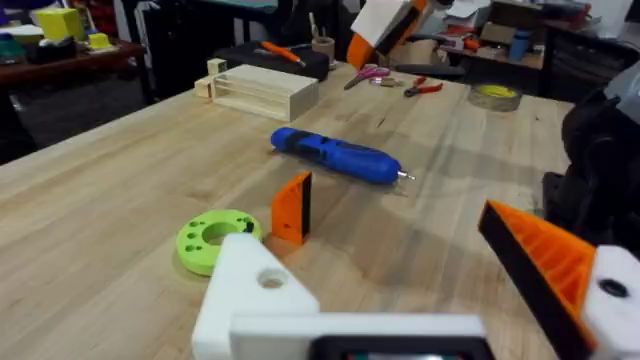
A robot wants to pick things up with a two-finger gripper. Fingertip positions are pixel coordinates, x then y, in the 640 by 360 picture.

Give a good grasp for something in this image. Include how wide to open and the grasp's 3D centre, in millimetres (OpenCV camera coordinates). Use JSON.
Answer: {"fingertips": [[267, 208], [320, 188]], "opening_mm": 67, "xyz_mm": [-24, 15, 392]}

